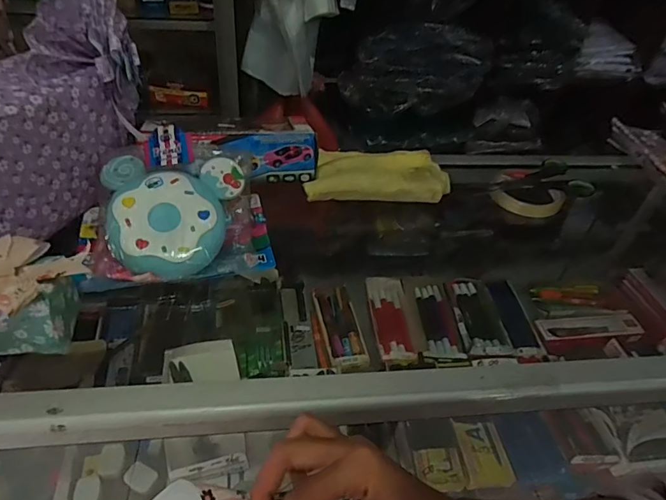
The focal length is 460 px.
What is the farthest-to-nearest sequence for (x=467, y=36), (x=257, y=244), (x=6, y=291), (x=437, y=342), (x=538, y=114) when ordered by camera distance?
1. (x=538, y=114)
2. (x=467, y=36)
3. (x=437, y=342)
4. (x=257, y=244)
5. (x=6, y=291)

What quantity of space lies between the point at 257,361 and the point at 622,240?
69.2cm

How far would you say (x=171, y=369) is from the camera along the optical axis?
539mm

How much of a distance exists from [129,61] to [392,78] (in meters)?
0.857

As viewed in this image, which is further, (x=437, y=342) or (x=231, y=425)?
(x=437, y=342)

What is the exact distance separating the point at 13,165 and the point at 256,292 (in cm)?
38.7

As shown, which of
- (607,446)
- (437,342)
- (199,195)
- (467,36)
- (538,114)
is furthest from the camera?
(538,114)

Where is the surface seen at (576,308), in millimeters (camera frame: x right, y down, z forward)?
(376, 91, 719)

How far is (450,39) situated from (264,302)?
84.4cm

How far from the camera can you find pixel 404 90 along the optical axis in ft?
3.983

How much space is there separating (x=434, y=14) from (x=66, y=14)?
992 millimetres

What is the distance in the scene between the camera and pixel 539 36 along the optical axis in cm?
115.8

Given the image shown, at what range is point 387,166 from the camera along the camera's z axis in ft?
1.770

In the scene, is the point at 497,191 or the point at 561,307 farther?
the point at 561,307

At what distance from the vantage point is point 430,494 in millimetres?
260

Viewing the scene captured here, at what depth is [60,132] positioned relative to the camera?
0.423 meters

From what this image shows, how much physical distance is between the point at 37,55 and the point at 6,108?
2.39 inches

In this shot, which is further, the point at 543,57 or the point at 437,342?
the point at 543,57

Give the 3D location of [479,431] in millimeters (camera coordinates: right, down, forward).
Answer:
(181, 225, 565)

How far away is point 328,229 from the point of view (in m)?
1.645

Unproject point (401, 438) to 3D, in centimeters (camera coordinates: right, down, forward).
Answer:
(8.1, 22.5, 54.1)

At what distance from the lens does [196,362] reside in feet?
1.791

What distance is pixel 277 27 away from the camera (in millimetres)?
1011
